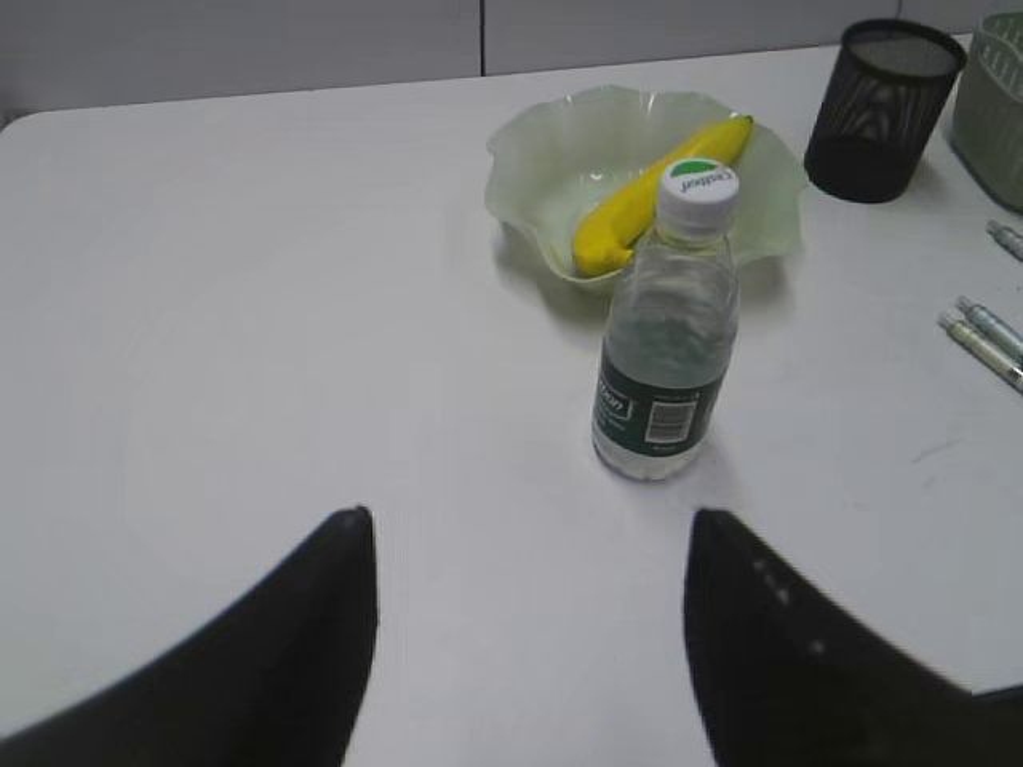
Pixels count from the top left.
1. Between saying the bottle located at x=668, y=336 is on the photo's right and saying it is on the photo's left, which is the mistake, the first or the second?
the second
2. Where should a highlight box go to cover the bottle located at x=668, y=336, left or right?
right
